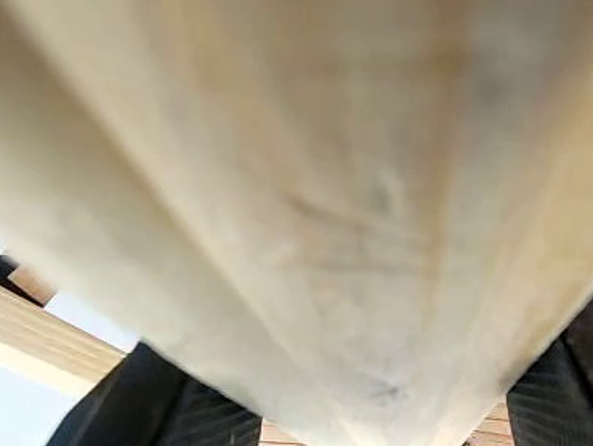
the surface at (239, 403) vs the surface at (399, 108) nearer:
The surface at (399, 108).
the surface at (202, 369) range from camera:
6.9cm.
camera range to the surface at (175, 156):
5.0cm.
the surface at (468, 188) z-depth:
4.8cm.
viewer distance to the surface at (431, 180):
4.8cm.
the surface at (239, 403)–the surface at (431, 180) distance:
4.7cm.
the surface at (40, 159) range from camera:
5.2cm.
est. distance the surface at (399, 108) to the surface at (40, 159):
3.5cm.
